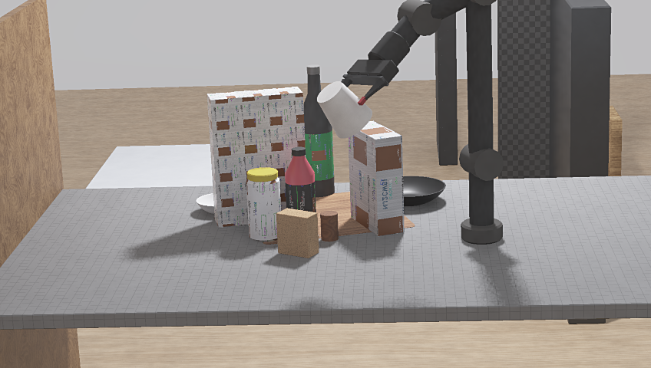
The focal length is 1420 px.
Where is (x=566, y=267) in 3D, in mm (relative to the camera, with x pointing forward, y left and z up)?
(2757, -468, -162)

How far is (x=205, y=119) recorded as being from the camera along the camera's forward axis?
22.650 ft

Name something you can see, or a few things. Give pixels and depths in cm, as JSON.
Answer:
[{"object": "cup", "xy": [343, 110], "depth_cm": 272.0}, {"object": "jar", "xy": [262, 203], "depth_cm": 294.3}]

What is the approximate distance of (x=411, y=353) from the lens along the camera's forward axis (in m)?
4.03

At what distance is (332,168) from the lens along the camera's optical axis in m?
3.28

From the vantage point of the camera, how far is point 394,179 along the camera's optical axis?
9.711 ft

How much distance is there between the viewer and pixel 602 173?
4.06 metres

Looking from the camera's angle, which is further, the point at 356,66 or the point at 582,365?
the point at 582,365

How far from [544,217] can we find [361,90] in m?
4.38

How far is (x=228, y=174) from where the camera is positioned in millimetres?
3053

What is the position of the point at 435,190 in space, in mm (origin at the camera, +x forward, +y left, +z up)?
(3231, -251, -15)

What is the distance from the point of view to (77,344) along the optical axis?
3537 millimetres

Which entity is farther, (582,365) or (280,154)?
(582,365)

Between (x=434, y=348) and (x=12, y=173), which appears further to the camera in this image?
(x=434, y=348)

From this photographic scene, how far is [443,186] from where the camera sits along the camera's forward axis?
3.21 metres

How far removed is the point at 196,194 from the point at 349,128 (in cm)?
71.0

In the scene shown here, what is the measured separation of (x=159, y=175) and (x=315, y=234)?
64.91 inches

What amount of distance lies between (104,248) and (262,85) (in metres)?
4.70
